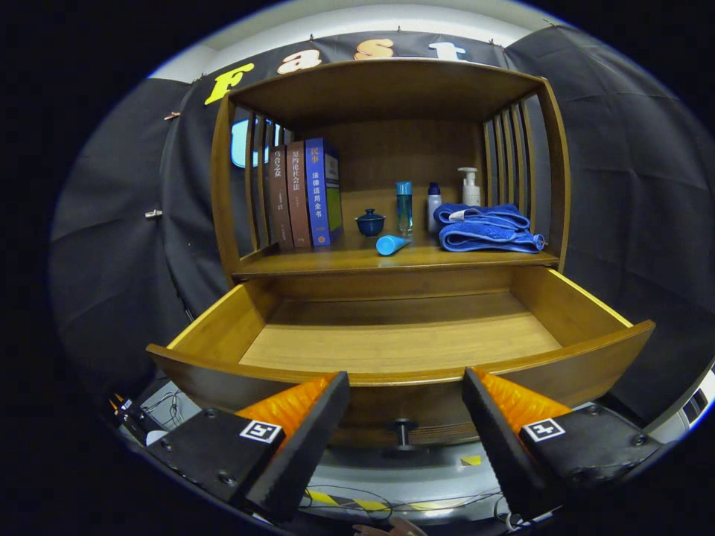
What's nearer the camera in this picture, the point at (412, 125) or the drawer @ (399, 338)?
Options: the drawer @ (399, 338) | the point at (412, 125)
the drawer @ (399, 338)

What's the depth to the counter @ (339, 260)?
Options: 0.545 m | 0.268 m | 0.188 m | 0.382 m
0.382 m

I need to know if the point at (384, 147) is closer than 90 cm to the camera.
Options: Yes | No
Yes

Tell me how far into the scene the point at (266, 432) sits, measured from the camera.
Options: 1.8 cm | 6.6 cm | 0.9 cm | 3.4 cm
6.6 cm

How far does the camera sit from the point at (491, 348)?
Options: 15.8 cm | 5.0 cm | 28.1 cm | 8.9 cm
28.1 cm

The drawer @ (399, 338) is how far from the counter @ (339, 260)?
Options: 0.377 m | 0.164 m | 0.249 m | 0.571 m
0.164 m

